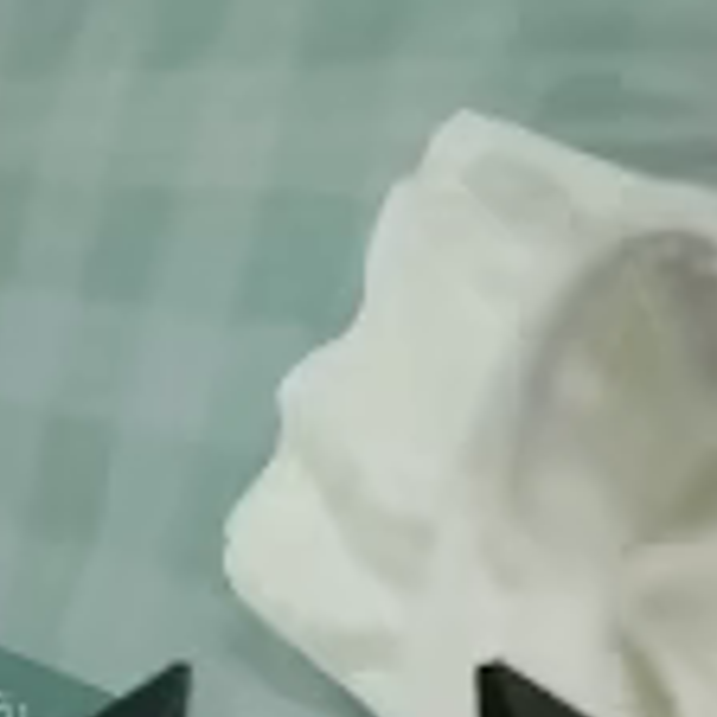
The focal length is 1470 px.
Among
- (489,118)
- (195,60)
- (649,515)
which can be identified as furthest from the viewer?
(195,60)

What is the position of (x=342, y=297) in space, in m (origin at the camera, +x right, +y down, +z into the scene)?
(-0.004, -0.016, 0.396)

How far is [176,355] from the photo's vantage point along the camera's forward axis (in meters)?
0.439

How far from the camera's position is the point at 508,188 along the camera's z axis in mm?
353

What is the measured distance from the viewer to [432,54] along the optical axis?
1.299ft

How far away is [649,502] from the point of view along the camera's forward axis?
0.296 meters

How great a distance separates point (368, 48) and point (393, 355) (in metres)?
0.099

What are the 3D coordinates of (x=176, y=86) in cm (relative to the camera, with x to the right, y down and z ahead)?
(-5.8, -8.7, 47.0)

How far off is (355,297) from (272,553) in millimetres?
71

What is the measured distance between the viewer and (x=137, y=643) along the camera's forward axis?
16.50 inches

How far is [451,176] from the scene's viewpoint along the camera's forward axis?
1.212 ft

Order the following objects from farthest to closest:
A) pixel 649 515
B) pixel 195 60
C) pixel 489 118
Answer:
pixel 195 60 → pixel 489 118 → pixel 649 515

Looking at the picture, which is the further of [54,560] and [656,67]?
[54,560]

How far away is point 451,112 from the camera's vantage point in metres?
0.385

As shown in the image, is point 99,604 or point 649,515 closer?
point 649,515

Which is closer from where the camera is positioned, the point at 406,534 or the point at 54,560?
the point at 406,534

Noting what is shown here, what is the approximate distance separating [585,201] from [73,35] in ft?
0.815

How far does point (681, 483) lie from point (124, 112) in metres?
0.261

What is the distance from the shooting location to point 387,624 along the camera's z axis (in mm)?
346

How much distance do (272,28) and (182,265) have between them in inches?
2.98

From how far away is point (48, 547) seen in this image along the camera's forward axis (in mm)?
459

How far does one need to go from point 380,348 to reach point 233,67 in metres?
0.129

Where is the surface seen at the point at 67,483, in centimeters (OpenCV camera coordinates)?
(-9.2, 3.9, 46.1)
